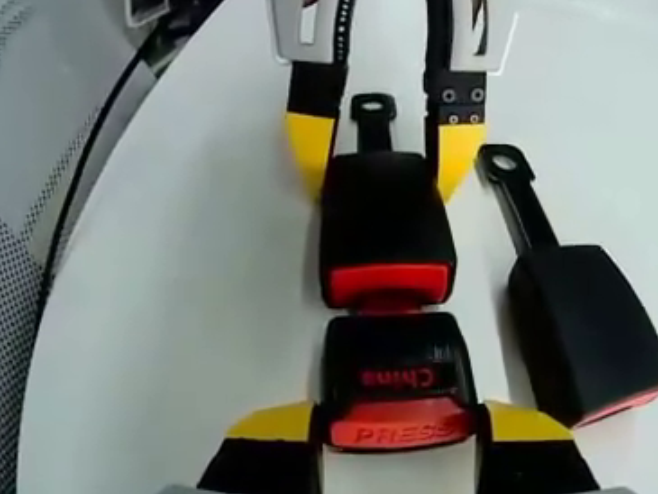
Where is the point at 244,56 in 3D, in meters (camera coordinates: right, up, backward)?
(-0.079, 0.165, -0.303)

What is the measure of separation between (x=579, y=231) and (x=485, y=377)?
0.10 meters

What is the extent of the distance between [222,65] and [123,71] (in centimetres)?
8.8

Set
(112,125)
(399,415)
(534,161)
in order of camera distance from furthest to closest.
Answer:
1. (112,125)
2. (534,161)
3. (399,415)

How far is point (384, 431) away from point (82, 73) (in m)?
0.30

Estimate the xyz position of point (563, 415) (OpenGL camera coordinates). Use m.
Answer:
(0.078, -0.058, -0.103)

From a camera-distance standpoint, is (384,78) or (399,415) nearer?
(399,415)

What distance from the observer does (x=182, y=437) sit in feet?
0.42

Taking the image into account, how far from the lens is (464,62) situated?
138 millimetres

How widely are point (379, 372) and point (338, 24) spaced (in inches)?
5.05

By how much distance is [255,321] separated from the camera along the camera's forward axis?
0.517 ft

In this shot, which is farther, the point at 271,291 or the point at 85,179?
the point at 85,179

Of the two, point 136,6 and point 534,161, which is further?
point 136,6

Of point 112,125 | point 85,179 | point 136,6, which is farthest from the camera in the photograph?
point 136,6

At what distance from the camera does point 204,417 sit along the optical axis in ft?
0.44

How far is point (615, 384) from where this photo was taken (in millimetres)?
97

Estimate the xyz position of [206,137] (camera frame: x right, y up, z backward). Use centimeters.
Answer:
(-8.1, 7.0, -23.5)

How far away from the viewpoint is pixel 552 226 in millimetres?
174

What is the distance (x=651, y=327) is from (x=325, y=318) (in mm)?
133

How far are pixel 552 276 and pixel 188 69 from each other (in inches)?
12.71

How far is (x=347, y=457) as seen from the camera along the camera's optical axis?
0.12 m

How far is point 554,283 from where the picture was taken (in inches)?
4.96

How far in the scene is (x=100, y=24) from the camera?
227 millimetres
